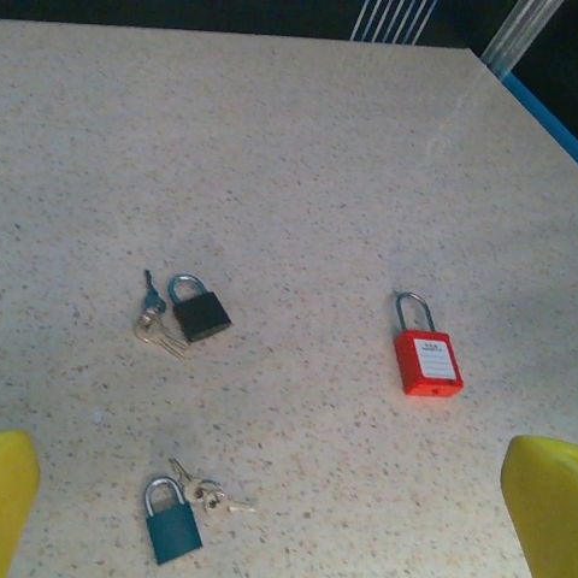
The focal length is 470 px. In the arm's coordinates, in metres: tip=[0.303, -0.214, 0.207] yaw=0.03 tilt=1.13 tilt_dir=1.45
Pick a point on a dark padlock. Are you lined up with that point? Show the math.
Dark padlock: pixel (174, 532)
Where the gripper would land if it went straight down: (160, 564)
Gap right in the image ≈ 0.005 m
Gap up in the image ≈ 0.015 m
Image right, in the arm's axes = (cos(yaw), sin(yaw)) = (cos(0.03), sin(0.03)) = (1.000, 0.030)
Image up, in the arm's axes = (-sin(yaw), cos(yaw)) = (-0.030, 1.000)
Move = gap right × image right + gap up × image up = 0.005 × (1.000, 0.030) + 0.015 × (-0.030, 1.000) = (0.005, 0.015) m
New position = tip + move = (0.303, -0.214) + (0.005, 0.015) = (0.308, -0.199) m
Distance to move = √(0.005² + 0.015²) = 0.016 m
Lined up (within 0.02 m)? 0.016 < 0.02, so yes
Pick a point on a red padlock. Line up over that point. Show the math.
Red padlock: pixel (425, 354)
Where the gripper would land if it went straight down: (160, 564)
Gap right in the image ≈ 0.172 m
Gap up in the image ≈ 0.139 m
Image right, in the arm's axes = (cos(yaw), sin(yaw)) = (cos(0.03), sin(0.03)) = (1.000, 0.030)
Image up, in the arm's axes = (-sin(yaw), cos(yaw)) = (-0.030, 1.000)
Move = gap right × image right + gap up × image up = 0.172 × (1.000, 0.030) + 0.139 × (-0.030, 1.000) = (0.168, 0.144) m
New position = tip + move = (0.303, -0.214) + (0.168, 0.144) = (0.471, -0.070) m
Distance to move = √(0.168² + 0.144²) = 0.221 m
Already lined up (within 0.02 m)? 0.221 ≥ 0.02, so no
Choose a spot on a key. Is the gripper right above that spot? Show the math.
Key: pixel (149, 330)
Where the gripper would land if it went straight down: (160, 564)
Gap right in the image ≈ -0.025 m
Gap up in the image ≈ 0.137 m
Image right, in the arm's axes = (cos(yaw), sin(yaw)) = (cos(0.03), sin(0.03)) = (1.000, 0.030)
Image up, in the arm's axes = (-sin(yaw), cos(yaw)) = (-0.030, 1.000)
Move = gap right × image right + gap up × image up = -0.025 × (1.000, 0.030) + 0.137 × (-0.030, 1.000) = (-0.029, 0.136) m
New position = tip + move = (0.303, -0.214) + (-0.029, 0.136) = (0.274, -0.078) m
Distance to move = √((-0.029)² + 0.136²) = 0.139 m
Lined up (within 0.02 m)? 0.139 ≥ 0.02, so no
